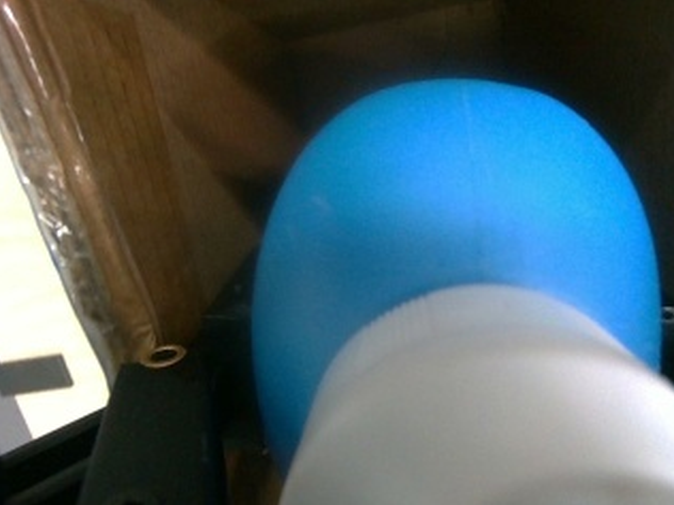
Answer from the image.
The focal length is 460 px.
What depth does the camera see pixel 444,216 at?
A: 10.6 cm
B: 7.5 cm
B

Work out whether pixel 35,401 or pixel 237,354 is the more distant one.
A: pixel 35,401
B: pixel 237,354
A

Is it pixel 3,188 or pixel 344,307 that's farther from the camera?
A: pixel 3,188
B: pixel 344,307
A

how about pixel 325,45, is it farther than 26 cm from the camera
A: No
B: Yes
A

